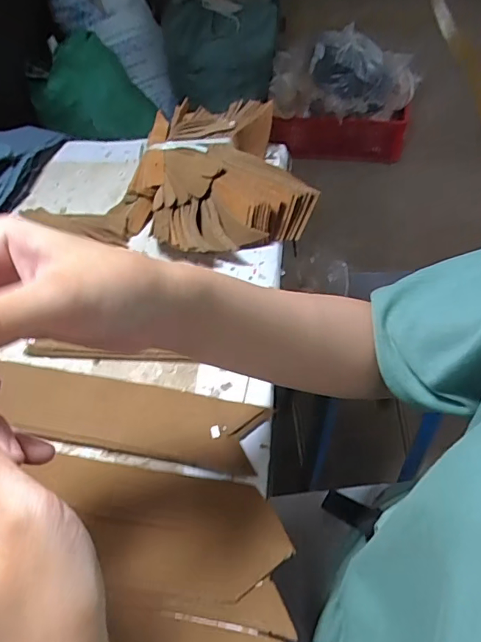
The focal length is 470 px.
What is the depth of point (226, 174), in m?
0.500
